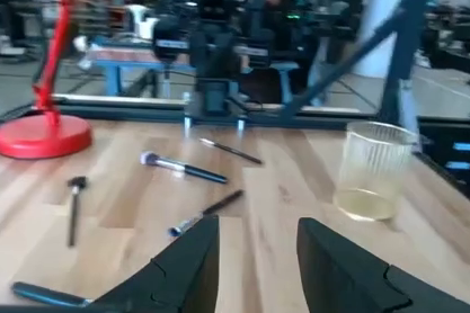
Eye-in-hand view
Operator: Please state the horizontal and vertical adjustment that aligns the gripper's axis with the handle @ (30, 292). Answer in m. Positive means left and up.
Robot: (+0.178, -0.140)
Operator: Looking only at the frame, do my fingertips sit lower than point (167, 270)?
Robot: no
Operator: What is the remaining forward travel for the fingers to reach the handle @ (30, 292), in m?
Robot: 0.151
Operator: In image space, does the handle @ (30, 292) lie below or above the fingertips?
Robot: below
